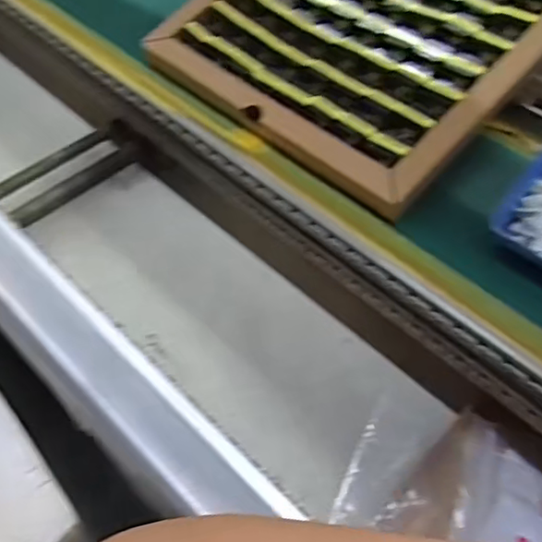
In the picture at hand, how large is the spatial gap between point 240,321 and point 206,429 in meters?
0.176

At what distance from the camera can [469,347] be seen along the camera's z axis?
1.372 ft

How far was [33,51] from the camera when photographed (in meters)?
0.671

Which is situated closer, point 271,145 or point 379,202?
point 379,202

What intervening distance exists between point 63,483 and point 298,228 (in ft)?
1.110

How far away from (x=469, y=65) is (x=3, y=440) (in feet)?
1.812

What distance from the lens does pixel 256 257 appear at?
0.561 m

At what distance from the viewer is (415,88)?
0.483 m

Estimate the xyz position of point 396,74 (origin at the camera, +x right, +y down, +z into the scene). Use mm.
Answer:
(103, -161, 493)

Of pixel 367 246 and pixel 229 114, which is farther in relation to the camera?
pixel 229 114

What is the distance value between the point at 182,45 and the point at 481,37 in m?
0.254

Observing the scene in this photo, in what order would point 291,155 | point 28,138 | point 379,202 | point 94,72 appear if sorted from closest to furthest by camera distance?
1. point 379,202
2. point 291,155
3. point 94,72
4. point 28,138

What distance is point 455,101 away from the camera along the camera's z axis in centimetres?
46.3

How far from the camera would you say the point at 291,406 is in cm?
47.9

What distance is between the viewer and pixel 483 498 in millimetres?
438

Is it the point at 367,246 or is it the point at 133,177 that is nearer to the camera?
the point at 367,246

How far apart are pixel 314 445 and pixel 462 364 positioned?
12.4 centimetres

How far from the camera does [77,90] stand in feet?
2.102

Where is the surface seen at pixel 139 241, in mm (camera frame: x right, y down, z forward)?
(-129, -29, 592)

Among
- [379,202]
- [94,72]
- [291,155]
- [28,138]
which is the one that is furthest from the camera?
[28,138]

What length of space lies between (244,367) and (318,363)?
61 millimetres

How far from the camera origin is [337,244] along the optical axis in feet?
1.518

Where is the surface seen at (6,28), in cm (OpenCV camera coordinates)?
(-30.7, -28.2, 69.1)
